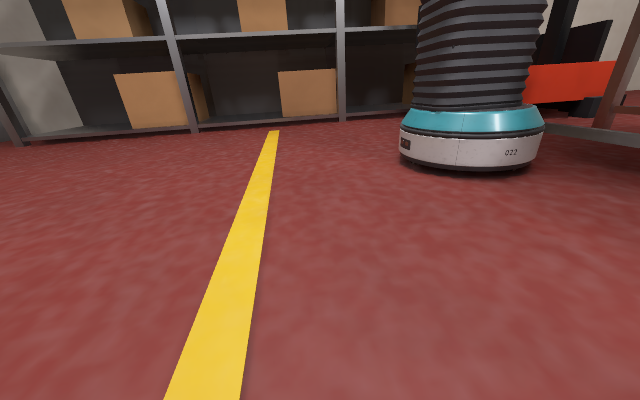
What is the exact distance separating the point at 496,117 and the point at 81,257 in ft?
4.445

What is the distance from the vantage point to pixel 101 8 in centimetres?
248.0

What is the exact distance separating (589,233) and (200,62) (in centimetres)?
390.7

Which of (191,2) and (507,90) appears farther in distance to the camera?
(191,2)

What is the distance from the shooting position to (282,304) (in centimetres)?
46.3

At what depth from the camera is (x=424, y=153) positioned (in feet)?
3.397

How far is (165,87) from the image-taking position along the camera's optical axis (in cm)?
251.5

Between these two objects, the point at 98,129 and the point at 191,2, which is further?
the point at 191,2

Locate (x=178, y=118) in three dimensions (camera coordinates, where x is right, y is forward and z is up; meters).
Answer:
(-1.512, 2.645, 0.871)

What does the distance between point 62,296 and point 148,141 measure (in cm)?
223.1

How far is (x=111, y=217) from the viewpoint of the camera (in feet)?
2.803

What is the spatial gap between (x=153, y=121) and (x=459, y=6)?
2.873m

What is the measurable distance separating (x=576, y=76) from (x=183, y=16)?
4.047 m

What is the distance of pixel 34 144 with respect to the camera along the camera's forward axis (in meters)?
2.597

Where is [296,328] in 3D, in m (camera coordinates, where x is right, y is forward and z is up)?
(-0.039, 0.415, -0.215)

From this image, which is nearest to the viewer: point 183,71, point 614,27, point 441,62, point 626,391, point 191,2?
point 626,391

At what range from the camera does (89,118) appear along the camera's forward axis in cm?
331.9

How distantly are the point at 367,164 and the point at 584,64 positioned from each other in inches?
85.10

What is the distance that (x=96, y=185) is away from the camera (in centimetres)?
119.3

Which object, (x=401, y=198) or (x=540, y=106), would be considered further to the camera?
(x=540, y=106)

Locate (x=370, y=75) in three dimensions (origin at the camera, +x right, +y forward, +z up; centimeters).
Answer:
(72.3, 354.4, 178.3)

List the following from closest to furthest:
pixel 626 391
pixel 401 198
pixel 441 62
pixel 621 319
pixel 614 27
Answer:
pixel 626 391
pixel 621 319
pixel 401 198
pixel 441 62
pixel 614 27

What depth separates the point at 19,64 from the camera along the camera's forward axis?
10.091 ft
